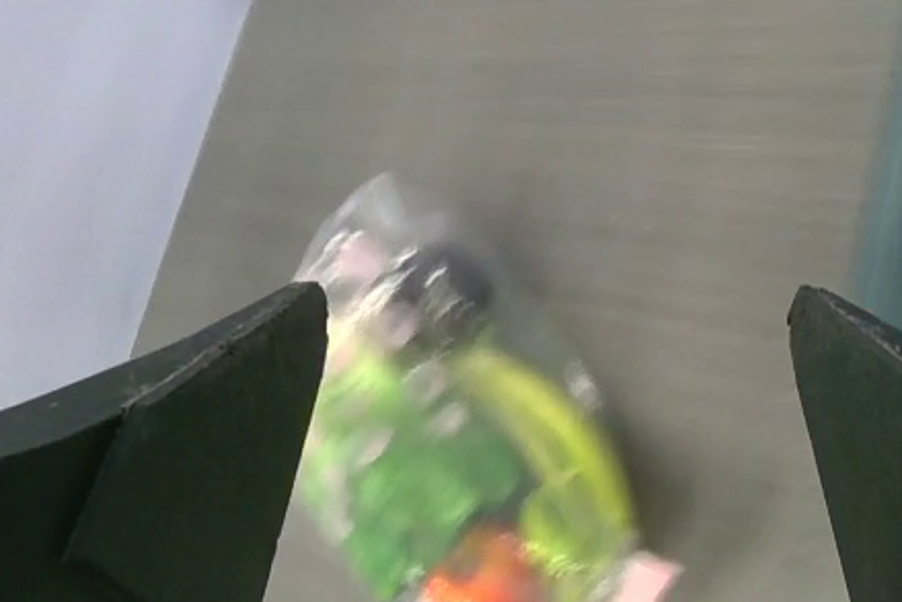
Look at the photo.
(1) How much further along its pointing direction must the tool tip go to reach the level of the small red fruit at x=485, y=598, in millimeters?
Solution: 26 millimeters
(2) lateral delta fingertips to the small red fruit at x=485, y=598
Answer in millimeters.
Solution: Left: 39 millimeters
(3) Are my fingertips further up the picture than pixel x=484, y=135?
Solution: No
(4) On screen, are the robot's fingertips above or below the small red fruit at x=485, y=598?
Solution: Above
